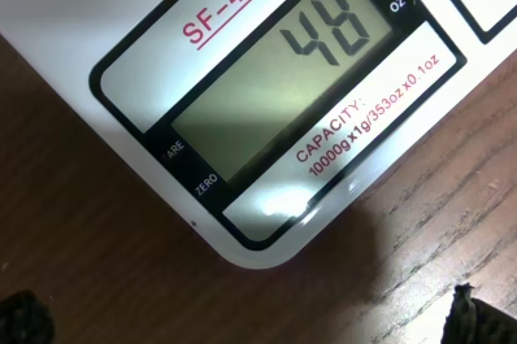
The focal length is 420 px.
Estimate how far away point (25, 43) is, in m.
0.09
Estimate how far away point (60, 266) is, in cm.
11.5
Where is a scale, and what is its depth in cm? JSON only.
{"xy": [261, 61], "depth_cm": 9.4}
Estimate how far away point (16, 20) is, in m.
0.09
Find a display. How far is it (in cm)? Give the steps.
Position in the image: (243, 116)
Edges: (255, 43), (315, 106)
Size in pixels = sqrt((315 - 255)**2 + (106 - 43)**2) = 87 px
True size ~ 1.9 cm
Distance = focal length * true size / size in pixels = 420 * 1.9 / 87 = 9.2 cm
